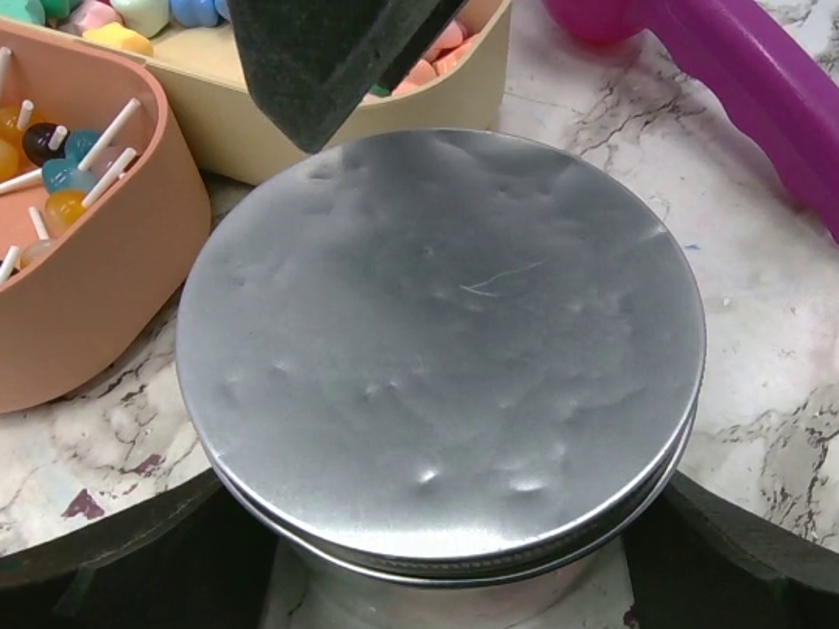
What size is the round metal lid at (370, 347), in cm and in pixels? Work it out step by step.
True span ≈ 7.6 cm
Edge pixels: (177, 352), (703, 341)
Span in the image = √((703 - 177)² + (352 - 341)²) = 526 px
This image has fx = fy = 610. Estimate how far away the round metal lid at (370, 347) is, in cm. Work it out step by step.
Depth = focal length × true span / span in the image = 610 × 7.6 / 526 = 8.8 cm
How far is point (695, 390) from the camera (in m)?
0.09
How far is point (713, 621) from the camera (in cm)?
8.7
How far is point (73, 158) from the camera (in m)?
0.20
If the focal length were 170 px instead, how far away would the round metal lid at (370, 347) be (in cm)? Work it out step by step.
Depth = focal length × true span / span in the image = 170 × 7.6 / 526 = 2.5 cm
